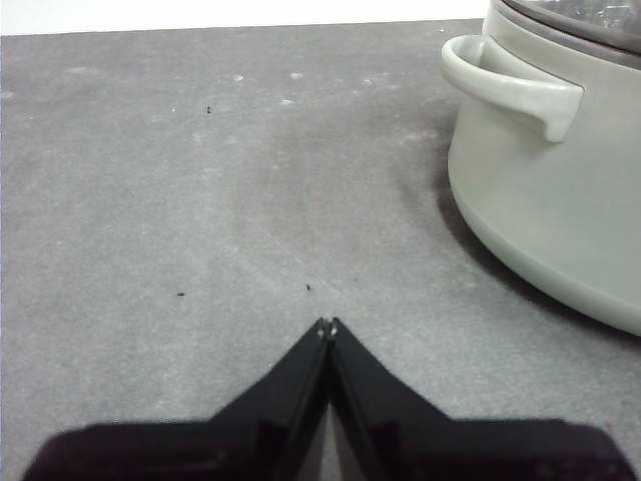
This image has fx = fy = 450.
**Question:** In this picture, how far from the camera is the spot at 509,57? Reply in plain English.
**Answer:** The distance from the camera to the spot at 509,57 comes out to 21.6 cm.

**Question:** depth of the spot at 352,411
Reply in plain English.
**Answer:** The spot at 352,411 appears at a camera distance of 8.7 cm.

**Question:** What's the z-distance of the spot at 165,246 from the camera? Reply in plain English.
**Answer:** The estimated depth of the spot at 165,246 from the camera is 29.3 cm.

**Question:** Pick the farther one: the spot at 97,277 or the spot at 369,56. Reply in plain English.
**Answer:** In this photo, of the spot at 97,277 and the spot at 369,56, the more distant one is the spot at 369,56.

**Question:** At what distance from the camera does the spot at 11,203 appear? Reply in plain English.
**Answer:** By my estimate, the spot at 11,203 is 32.7 cm from the camera.

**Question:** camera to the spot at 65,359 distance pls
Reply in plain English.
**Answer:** From the lens, the spot at 65,359 is about 22.7 cm away.

